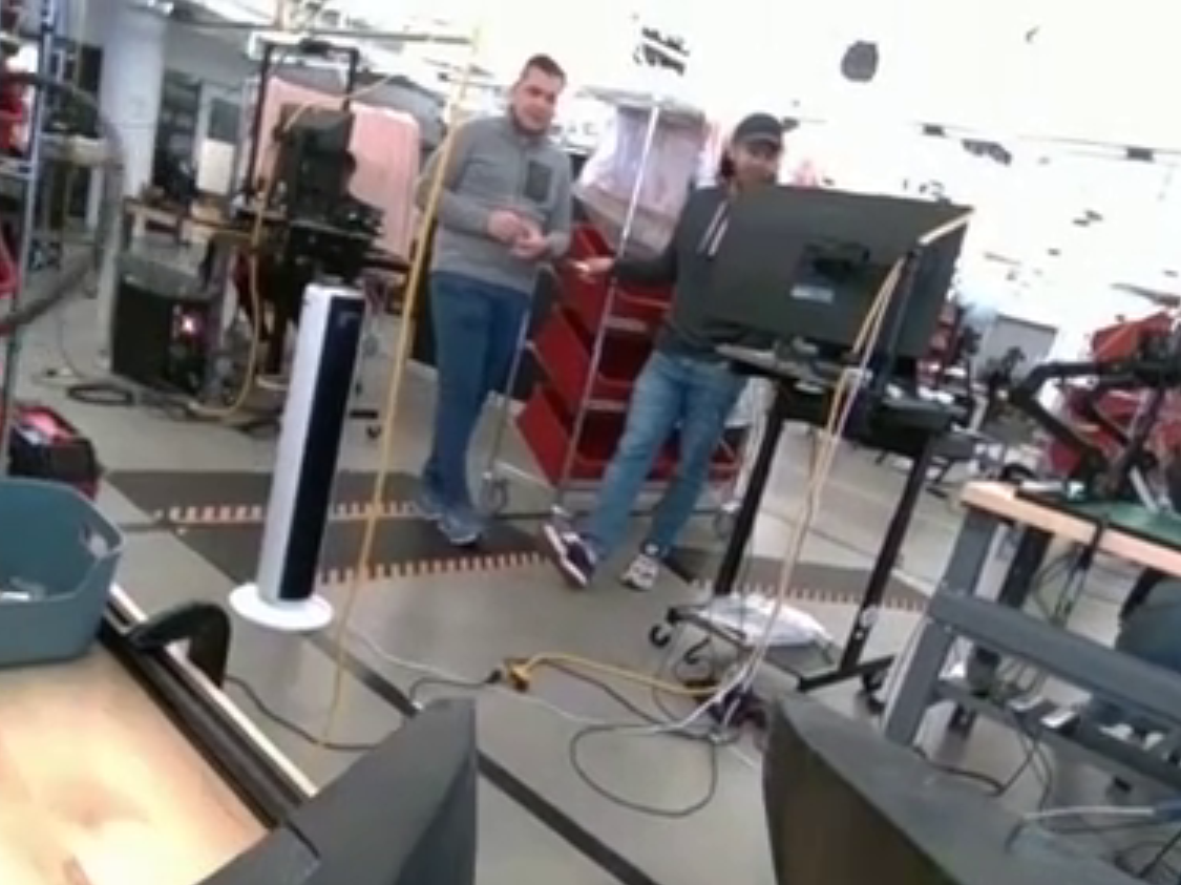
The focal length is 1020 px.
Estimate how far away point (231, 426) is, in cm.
479.2
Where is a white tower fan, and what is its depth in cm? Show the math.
Location: (307, 455)
Edges: (277, 631), (315, 280)
Size in pixels = sqrt((315 - 277)^2 + (631 - 280)^2) = 353 px
True size ≈ 95.8 cm
Depth = focal length * true size / size in pixels = 1020 * 95.8 / 353 = 276.8 cm
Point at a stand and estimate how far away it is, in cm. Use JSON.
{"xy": [757, 489], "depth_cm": 341.6}
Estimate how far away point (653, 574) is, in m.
4.024
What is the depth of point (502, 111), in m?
3.532
